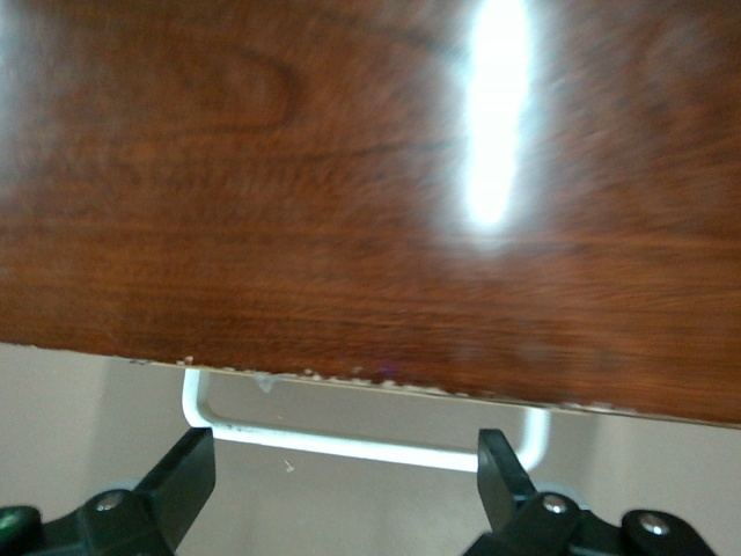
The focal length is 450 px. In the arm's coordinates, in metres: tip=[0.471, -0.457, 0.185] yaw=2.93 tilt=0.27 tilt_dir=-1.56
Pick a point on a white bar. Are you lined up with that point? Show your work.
White bar: at (371, 447)
Where the gripper would land: (356, 435)
Gap right in the picture ≈ 0.006 m
Gap up in the picture ≈ -0.005 m
Picture right, in the arm's axes = (cos(yaw), sin(yaw)) = (cos(2.93), sin(2.93)) = (-0.978, 0.210)
Picture up, in the arm's axes = (-sin(yaw), cos(yaw)) = (-0.210, -0.978)
Move = gap right × picture right + gap up × picture up = 0.006 × (-0.978, 0.210) + (-0.005) × (-0.210, -0.978) = (-0.005, 0.006) m
New position = tip + move = (0.471, -0.457) + (-0.005, 0.006) = (0.466, -0.451) m
Distance to move = √((-0.005)² + 0.006²) = 0.008 m
Lined up (within 0.02 m)? 0.008 < 0.02, so yes
